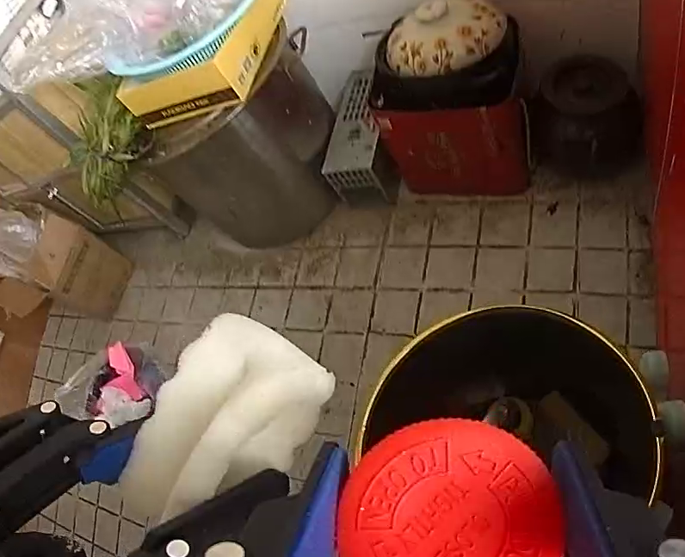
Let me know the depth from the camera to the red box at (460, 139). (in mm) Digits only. 909
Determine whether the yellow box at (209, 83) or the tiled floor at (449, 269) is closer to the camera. yellow box
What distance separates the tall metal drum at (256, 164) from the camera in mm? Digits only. 1006
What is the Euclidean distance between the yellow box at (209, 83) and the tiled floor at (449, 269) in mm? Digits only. 569
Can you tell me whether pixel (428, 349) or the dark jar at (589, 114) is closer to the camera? pixel (428, 349)
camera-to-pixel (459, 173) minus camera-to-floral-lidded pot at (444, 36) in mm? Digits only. 189
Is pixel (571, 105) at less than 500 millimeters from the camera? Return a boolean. False
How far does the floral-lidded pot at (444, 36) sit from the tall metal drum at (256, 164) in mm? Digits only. 424
